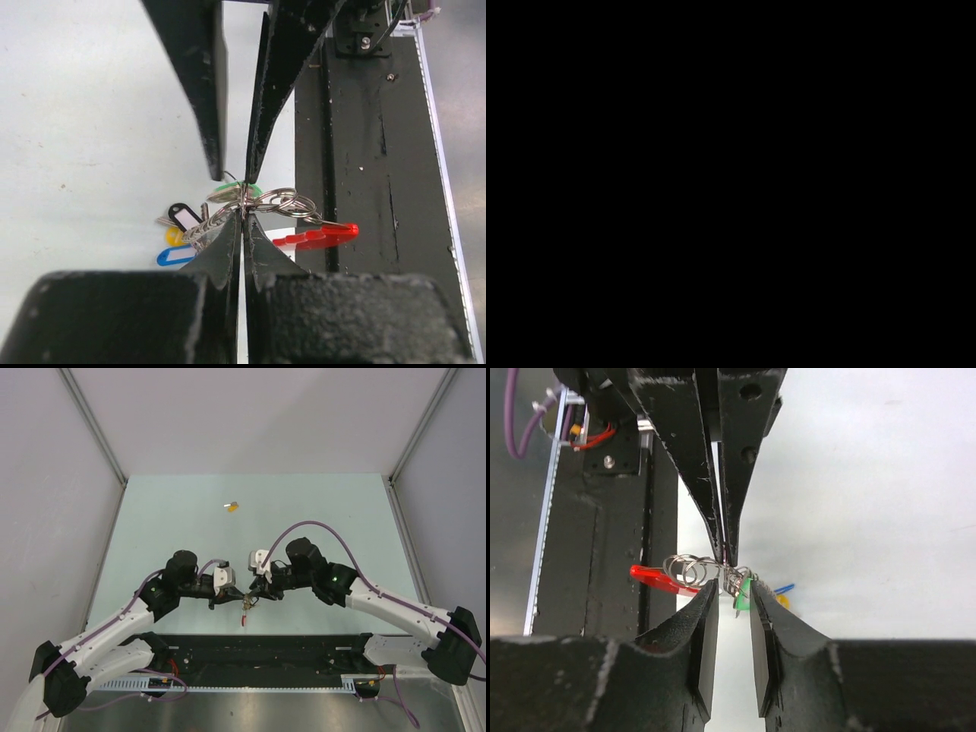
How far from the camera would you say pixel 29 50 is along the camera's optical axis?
0.368 m

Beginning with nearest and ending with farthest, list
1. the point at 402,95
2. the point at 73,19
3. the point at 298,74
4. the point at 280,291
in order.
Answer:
the point at 280,291, the point at 298,74, the point at 402,95, the point at 73,19

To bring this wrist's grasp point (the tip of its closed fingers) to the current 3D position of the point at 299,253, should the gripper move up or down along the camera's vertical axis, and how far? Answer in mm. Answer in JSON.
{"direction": "down", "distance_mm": 53}

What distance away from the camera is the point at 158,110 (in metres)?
0.345

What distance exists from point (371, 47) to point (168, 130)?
27.3cm

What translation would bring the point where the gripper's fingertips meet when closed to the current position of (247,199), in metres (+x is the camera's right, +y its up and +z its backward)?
(0.003, 0.010, 0.000)

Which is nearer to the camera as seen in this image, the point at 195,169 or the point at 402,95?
the point at 195,169

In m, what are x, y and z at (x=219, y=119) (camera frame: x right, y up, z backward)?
(-0.010, 0.024, -0.111)

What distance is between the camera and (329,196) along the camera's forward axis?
0.324 meters

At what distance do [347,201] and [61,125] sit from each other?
13.02 inches

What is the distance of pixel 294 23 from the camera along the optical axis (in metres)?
0.082

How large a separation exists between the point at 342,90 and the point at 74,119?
1.046 ft

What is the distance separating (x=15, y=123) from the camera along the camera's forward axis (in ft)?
1.099

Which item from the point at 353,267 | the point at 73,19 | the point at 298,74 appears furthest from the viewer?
the point at 73,19

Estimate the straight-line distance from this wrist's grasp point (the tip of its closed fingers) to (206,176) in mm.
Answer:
179

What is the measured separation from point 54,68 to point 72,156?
0.408 ft

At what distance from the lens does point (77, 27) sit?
381 millimetres

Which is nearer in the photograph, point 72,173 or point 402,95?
point 72,173

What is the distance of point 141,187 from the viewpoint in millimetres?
315

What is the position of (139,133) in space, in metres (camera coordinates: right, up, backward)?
(-0.120, 0.057, -0.335)

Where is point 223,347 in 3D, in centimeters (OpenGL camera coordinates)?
(-0.5, -3.4, -6.1)

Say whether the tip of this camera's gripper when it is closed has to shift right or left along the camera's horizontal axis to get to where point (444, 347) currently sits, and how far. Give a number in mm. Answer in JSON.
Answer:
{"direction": "right", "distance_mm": 22}

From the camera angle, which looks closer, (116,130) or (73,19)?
(116,130)

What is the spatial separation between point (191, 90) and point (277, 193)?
0.072 metres

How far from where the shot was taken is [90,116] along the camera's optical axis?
341 mm

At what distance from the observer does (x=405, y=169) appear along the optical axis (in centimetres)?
32.6

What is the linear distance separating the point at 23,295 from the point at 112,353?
32.8 centimetres
